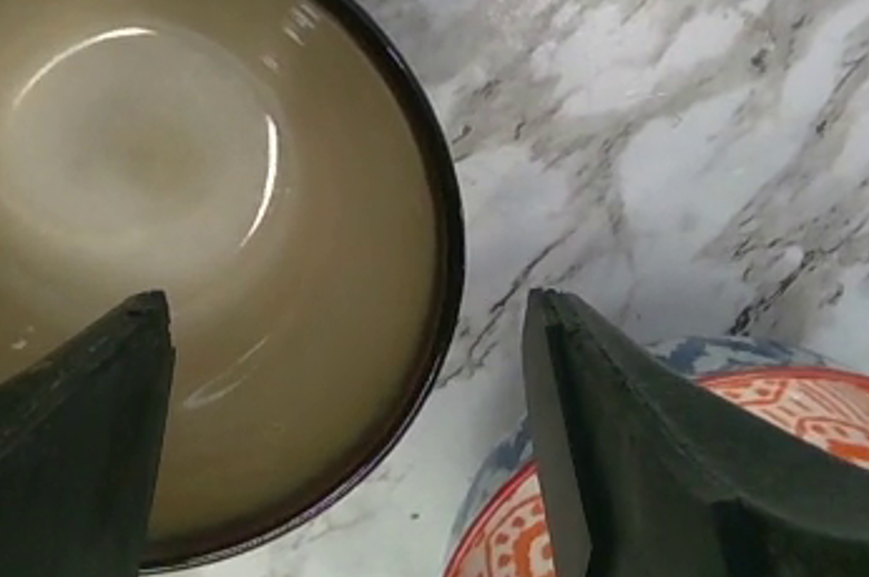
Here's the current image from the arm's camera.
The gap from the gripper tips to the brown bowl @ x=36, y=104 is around 78 millimeters.
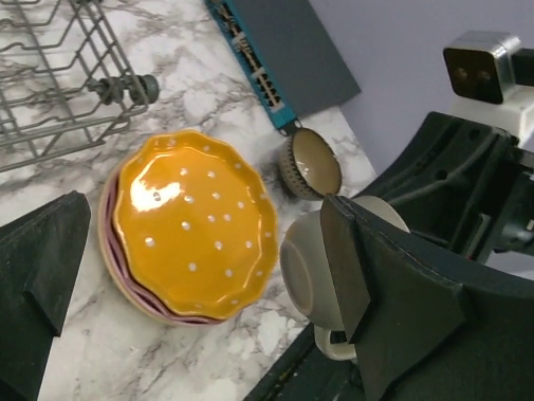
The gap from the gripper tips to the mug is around 80 millimeters.
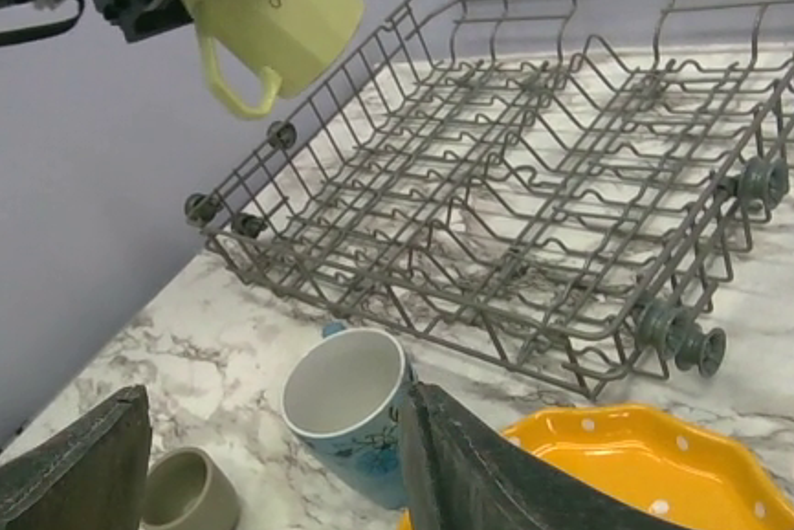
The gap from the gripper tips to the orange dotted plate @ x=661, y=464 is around 283 millimeters.
